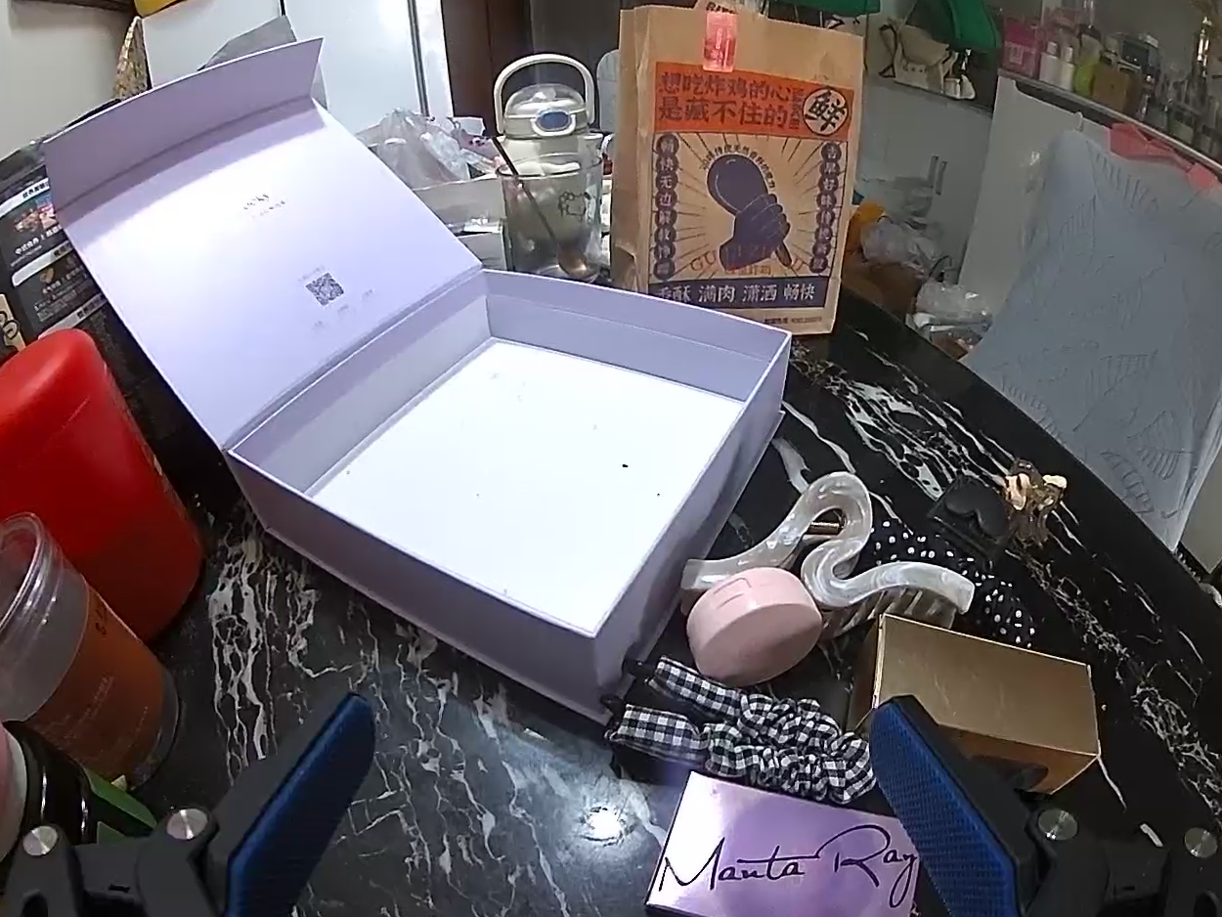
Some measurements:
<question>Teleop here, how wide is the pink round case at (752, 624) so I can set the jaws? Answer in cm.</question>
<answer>Roughly 4.8 cm.</answer>
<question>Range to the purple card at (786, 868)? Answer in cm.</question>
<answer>Roughly 16.8 cm.</answer>
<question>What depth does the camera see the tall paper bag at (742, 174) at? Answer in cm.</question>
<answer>Roughly 33.0 cm.</answer>
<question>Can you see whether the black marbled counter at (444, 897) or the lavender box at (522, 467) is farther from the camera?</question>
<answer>The lavender box.</answer>
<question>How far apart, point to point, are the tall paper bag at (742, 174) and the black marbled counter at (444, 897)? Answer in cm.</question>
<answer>Roughly 41.0 cm.</answer>
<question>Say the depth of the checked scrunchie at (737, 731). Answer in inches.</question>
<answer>Roughly 7.8 in.</answer>
